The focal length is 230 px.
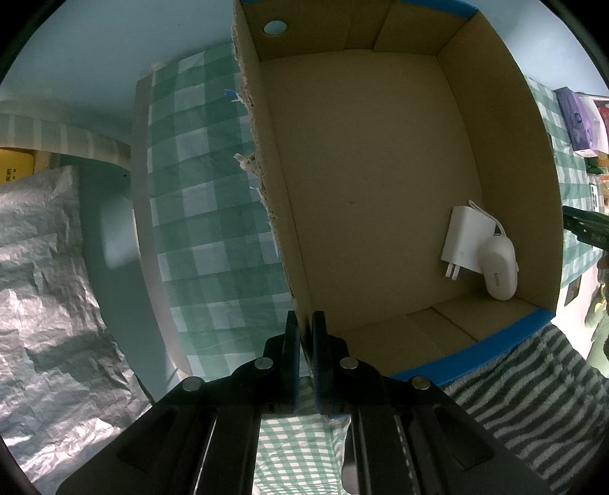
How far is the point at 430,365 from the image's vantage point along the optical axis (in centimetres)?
13.1

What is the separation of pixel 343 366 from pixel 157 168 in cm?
24.6

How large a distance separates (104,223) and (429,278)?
57.8cm

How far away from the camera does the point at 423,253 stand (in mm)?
210

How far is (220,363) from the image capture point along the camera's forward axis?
0.23m

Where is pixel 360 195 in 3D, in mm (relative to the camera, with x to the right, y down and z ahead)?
(52, -56, 203)

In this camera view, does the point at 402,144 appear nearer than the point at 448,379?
No

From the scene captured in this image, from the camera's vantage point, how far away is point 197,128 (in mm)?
193

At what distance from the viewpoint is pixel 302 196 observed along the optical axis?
0.20m

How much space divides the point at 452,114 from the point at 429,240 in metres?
0.15

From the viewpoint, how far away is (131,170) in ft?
0.65

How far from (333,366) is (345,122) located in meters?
0.20

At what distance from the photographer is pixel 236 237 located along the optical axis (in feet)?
0.69

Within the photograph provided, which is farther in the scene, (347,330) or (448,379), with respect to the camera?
(347,330)

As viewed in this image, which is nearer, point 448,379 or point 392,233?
point 448,379

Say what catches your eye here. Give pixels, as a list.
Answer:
- cardboard box [282, 229]

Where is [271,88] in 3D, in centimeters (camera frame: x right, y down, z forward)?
(-3.1, -16.5, 18.4)

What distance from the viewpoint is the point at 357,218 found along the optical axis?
20.6cm
